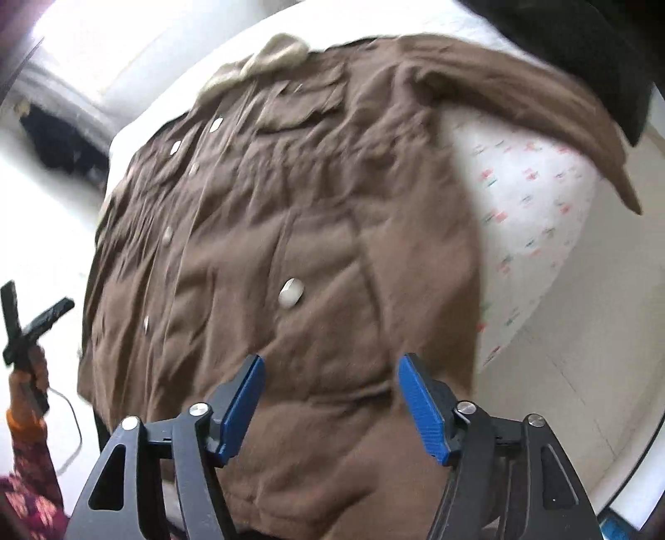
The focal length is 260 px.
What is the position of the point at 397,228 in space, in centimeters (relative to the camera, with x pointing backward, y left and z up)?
(-15.5, -3.9, 3.7)

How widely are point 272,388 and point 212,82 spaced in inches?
19.57

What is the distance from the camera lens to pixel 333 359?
0.14 metres

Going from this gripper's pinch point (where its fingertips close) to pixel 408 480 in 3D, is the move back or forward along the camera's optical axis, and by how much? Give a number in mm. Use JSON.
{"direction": "back", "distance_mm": 27}

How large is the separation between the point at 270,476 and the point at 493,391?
14.9 centimetres

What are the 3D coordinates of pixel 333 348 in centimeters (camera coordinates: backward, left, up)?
(-14.2, 0.0, -3.4)

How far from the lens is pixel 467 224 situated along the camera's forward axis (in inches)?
5.48

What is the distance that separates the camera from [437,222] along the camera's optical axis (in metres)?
0.15

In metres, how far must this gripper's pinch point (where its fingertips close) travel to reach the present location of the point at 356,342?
0.02

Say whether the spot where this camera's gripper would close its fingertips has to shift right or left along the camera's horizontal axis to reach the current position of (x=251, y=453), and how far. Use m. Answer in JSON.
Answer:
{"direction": "left", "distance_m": 0.051}

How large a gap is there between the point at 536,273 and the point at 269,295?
0.603ft

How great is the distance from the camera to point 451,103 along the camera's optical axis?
0.613 ft

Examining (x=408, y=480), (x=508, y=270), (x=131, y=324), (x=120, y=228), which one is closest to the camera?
(x=408, y=480)

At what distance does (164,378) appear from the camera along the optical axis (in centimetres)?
16.9

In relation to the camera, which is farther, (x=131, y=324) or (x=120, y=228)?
(x=120, y=228)

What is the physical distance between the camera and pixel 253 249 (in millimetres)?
182

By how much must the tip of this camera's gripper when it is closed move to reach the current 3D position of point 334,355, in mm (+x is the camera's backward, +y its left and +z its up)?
(-11, 1, -1)

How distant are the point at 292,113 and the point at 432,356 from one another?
0.951 ft

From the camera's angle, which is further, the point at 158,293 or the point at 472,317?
the point at 158,293

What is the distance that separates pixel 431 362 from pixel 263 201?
176mm

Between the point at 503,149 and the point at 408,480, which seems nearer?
the point at 408,480

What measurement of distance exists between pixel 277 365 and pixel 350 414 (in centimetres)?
5.2

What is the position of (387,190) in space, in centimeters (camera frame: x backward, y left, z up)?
(-16.3, -3.7, 6.6)

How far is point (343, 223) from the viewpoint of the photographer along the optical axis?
6.53 inches

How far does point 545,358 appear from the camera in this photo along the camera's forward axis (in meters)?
0.12

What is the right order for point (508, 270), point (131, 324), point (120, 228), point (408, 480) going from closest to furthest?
point (408, 480)
point (508, 270)
point (131, 324)
point (120, 228)

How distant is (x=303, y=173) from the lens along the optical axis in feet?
0.65
